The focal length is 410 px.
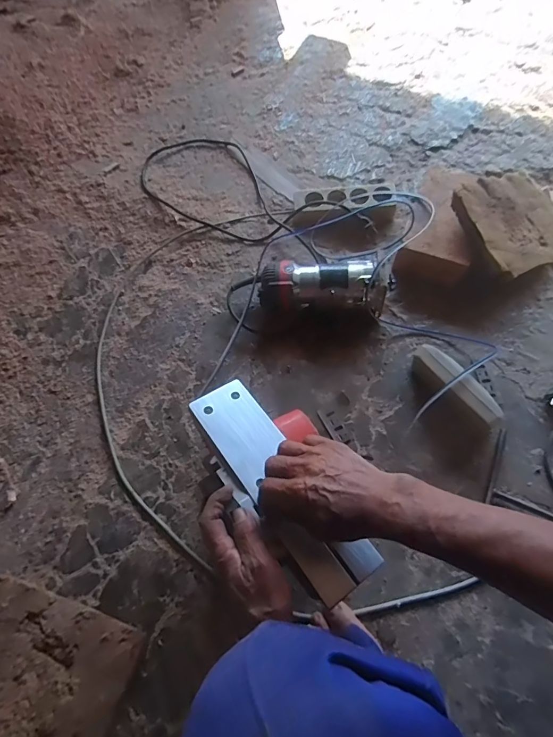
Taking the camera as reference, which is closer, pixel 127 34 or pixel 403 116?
pixel 403 116

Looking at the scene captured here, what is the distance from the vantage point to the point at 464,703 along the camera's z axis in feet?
1.59

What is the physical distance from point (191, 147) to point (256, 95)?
24.1cm

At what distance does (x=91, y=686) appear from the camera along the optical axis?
493 millimetres

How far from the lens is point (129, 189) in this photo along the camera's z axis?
0.88 meters

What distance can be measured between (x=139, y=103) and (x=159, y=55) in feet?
0.66

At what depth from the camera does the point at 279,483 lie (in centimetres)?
38.9

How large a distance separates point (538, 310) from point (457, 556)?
54.8cm

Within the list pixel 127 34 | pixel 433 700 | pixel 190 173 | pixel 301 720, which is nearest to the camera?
pixel 301 720

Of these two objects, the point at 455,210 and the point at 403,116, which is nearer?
the point at 455,210

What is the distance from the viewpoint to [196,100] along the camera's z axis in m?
1.02

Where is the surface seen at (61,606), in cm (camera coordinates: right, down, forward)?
(-27.9, 31.0, 53.3)

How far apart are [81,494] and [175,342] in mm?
281

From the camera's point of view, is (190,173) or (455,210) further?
(190,173)

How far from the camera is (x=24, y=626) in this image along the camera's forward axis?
520 mm

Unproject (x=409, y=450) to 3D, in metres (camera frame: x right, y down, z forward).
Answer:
(0.202, 0.124, 0.620)

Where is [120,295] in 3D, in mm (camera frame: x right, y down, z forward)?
(-294, -137, 775)

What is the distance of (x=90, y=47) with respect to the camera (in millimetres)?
1048

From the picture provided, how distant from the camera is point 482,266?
2.273 ft

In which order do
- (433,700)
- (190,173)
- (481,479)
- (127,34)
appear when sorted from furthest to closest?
(127,34), (190,173), (481,479), (433,700)

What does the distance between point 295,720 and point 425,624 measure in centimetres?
44.1

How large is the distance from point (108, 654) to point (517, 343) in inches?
29.50

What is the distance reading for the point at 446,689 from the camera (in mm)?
494
